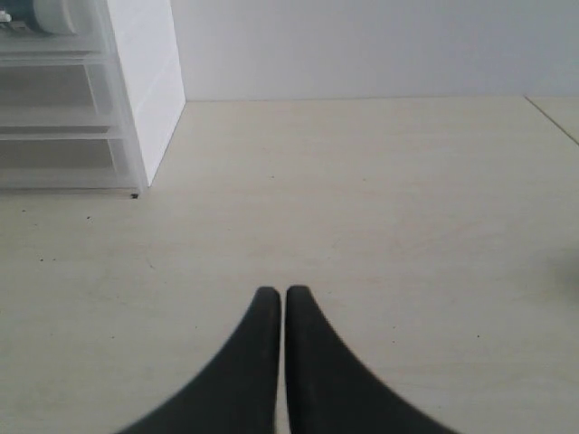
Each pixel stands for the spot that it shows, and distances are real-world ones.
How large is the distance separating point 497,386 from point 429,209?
19.3cm

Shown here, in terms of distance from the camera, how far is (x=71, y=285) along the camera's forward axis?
369 millimetres

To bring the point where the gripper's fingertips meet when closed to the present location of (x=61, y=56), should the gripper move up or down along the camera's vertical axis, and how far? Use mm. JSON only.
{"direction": "up", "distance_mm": 157}

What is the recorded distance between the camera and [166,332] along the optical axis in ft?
1.081

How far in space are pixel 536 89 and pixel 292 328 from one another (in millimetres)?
698

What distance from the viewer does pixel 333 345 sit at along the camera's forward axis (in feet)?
0.283

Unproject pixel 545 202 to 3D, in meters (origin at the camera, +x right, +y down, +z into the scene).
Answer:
(0.262, 0.004, 0.458)

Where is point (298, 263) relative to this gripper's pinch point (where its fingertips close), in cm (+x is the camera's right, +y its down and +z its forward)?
(1.0, 2.5, 26.7)

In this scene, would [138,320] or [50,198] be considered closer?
[138,320]

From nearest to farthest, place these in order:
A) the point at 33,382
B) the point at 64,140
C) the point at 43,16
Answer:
the point at 33,382 < the point at 43,16 < the point at 64,140

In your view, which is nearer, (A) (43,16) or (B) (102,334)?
(B) (102,334)

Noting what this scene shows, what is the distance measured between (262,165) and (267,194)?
60 mm

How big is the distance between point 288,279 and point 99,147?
9.38 inches

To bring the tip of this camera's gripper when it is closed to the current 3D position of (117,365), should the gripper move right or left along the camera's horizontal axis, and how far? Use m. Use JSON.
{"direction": "left", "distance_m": 0.116}

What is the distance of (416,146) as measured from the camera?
0.558 meters

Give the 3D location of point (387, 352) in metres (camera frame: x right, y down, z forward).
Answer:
(0.069, 0.107, 0.313)

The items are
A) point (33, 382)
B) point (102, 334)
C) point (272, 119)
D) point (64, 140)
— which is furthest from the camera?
point (272, 119)

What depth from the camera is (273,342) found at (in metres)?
0.088

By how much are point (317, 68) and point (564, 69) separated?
35.3cm

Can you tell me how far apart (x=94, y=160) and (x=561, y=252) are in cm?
45.2

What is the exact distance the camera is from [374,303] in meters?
0.349

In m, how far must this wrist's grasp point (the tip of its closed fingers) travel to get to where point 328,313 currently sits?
0.231

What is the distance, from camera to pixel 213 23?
1.983 ft

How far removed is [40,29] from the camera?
38.2cm

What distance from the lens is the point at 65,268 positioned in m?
0.387

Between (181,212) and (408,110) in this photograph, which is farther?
(408,110)

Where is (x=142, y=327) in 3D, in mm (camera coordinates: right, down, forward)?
(-108, 96, 333)
